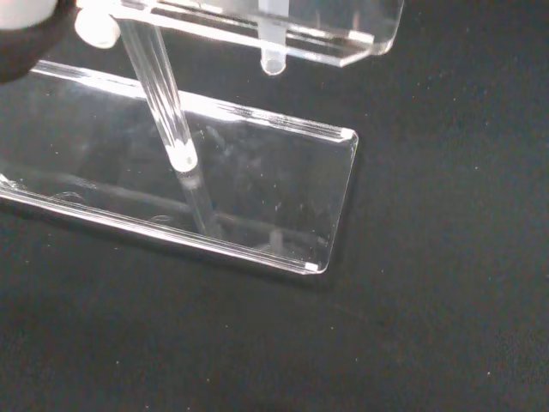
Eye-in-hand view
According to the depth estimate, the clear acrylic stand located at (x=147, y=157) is 12.8 in from the camera.
